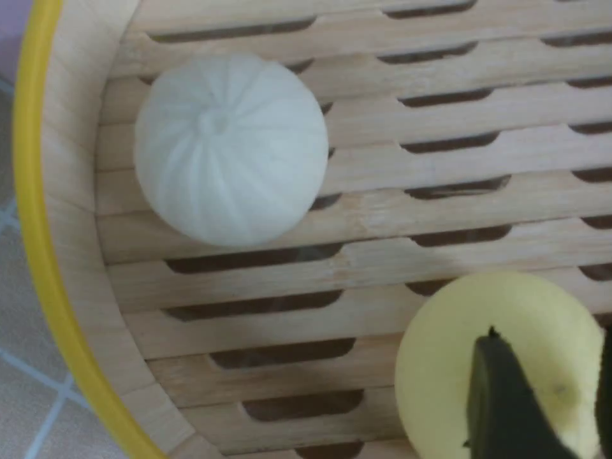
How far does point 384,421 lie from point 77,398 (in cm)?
11.0

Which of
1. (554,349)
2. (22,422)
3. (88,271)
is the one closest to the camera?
(554,349)

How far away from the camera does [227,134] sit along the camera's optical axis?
0.442ft

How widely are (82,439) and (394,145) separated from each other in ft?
0.467

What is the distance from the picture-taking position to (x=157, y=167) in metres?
0.139

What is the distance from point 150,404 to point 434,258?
0.082 meters

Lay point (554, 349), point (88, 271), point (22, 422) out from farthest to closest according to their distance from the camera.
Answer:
1. point (22, 422)
2. point (88, 271)
3. point (554, 349)

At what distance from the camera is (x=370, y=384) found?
15.3 centimetres

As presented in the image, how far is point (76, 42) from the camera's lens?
151mm

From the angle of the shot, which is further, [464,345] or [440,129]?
[440,129]

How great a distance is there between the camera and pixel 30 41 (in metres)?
0.139

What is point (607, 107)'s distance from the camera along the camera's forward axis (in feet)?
0.522

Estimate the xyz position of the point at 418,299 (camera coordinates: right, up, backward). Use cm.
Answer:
(3.0, -1.9, -15.5)

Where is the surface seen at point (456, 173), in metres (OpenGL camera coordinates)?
(0.041, 0.015, -0.159)

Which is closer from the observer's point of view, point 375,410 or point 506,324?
point 506,324

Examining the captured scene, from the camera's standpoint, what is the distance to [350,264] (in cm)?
15.7

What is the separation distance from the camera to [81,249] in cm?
15.0

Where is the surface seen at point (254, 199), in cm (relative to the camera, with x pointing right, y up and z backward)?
(-1.2, 0.7, -13.5)

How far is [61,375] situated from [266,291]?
0.301 feet

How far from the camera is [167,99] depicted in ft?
0.454

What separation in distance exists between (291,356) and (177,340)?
0.031 meters

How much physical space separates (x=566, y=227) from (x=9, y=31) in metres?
0.174

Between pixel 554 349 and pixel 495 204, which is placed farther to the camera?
pixel 495 204
